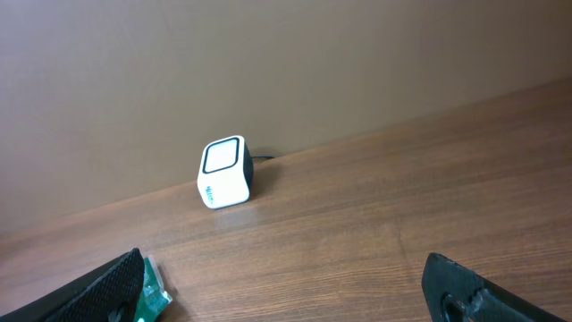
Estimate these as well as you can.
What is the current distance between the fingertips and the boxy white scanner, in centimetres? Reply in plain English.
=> Approximately 42.3 cm.
